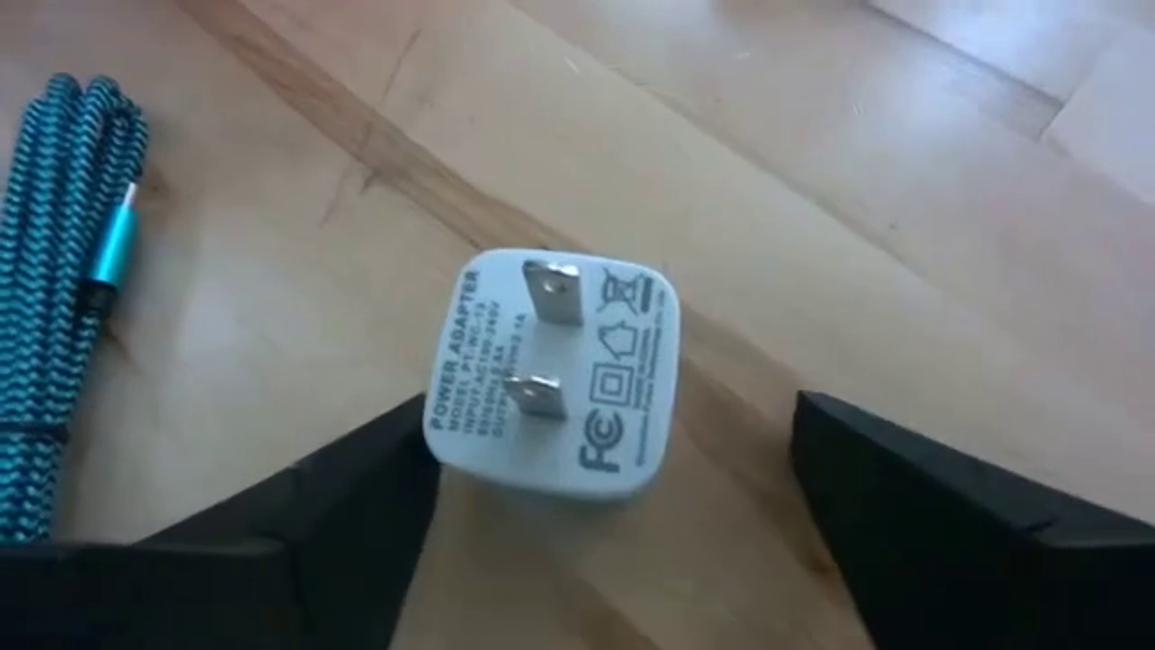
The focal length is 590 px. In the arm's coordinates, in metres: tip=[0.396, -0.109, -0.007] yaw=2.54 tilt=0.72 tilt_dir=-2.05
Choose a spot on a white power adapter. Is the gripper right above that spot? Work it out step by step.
White power adapter: at (551, 381)
Going straight down, the gripper lands at: (630, 421)
Error right in the image: about -0.010 m
Error up in the image: about -0.002 m
Image right, in the arm's axes = (cos(yaw), sin(yaw)) = (cos(2.54), sin(2.54)) = (-0.824, 0.566)
Image up, in the arm's axes = (-sin(yaw), cos(yaw)) = (-0.566, -0.824)
Move = error right * image right + error up * image up = -0.010 * (-0.824, 0.566) + (-0.002) * (-0.566, -0.824) = (0.009, -0.004) m
Target = tip + move = (0.396, -0.109) + (0.009, -0.004) = (0.405, -0.113) m
Length of the move = sqrt(0.009^2 + (-0.004)^2) = 0.010 m
Lined up (within 0.02 m)? 0.010 < 0.02, so yes
